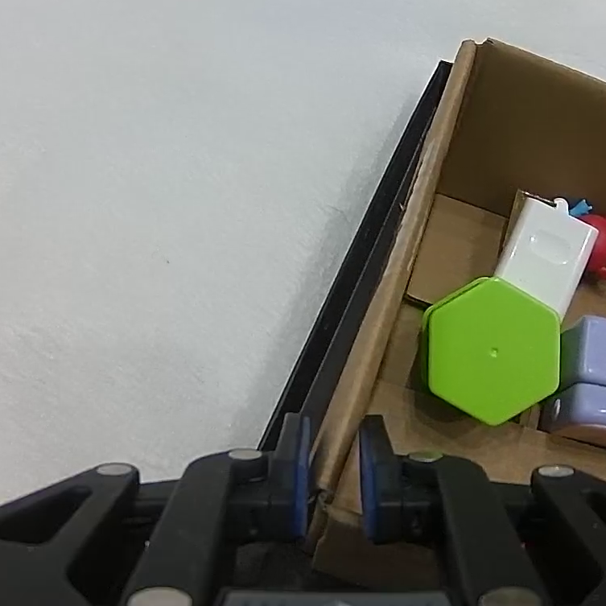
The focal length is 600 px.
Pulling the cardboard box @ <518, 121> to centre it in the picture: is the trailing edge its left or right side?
right
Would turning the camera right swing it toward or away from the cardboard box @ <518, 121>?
toward
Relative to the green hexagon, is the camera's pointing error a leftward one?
yes
